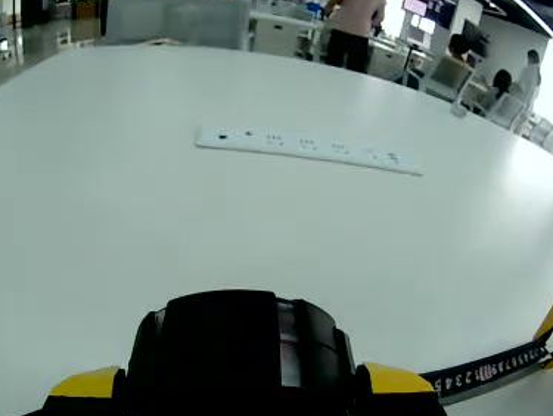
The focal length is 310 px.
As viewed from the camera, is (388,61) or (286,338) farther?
(388,61)

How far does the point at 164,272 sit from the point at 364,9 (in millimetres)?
2999

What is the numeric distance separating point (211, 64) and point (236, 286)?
0.581m

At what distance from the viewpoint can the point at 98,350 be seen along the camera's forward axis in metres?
0.140

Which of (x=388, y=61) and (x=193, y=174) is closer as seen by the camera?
(x=193, y=174)

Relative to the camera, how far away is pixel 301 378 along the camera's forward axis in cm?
7.6

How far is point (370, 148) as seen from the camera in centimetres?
42.6

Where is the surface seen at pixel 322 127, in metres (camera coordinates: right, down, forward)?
(0.068, -0.118, 0.445)

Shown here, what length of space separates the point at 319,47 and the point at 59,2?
5182mm

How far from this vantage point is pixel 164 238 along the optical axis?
0.713ft

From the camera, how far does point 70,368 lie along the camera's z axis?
0.126m

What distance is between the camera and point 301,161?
0.349 m

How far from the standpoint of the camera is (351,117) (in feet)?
1.694

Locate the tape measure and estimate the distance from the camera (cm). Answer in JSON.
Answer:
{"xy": [241, 366], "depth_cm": 7.4}

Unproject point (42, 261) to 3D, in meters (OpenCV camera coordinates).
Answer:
(-0.163, 0.037, 0.171)

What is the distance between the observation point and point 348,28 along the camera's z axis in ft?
8.229

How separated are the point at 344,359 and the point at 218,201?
0.190 metres

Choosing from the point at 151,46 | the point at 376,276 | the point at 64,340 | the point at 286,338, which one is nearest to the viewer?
the point at 286,338
